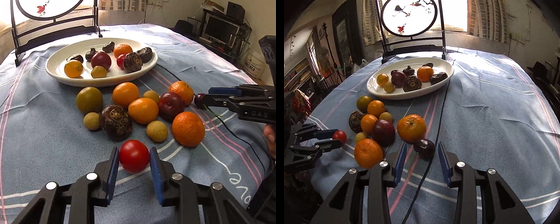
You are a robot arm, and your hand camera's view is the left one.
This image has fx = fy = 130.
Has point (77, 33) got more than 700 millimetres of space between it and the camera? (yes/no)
No

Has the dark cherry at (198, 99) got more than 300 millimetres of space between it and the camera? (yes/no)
No

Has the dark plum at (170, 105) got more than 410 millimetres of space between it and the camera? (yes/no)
No

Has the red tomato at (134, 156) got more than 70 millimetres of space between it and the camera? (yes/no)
Yes

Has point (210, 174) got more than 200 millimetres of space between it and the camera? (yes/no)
No

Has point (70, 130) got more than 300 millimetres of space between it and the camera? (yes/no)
No

